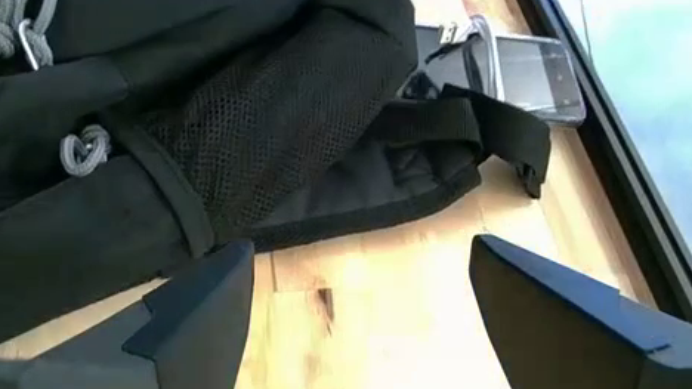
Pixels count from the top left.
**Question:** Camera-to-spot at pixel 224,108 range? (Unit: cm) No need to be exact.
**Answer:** Around 19 cm.

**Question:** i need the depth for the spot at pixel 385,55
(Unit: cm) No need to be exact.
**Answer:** That's 22 cm.

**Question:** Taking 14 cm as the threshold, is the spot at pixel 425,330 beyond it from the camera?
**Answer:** Yes

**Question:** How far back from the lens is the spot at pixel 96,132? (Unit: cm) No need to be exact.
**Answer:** Its depth is about 18 cm.

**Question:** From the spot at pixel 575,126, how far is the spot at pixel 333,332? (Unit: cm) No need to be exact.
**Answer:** About 23 cm.

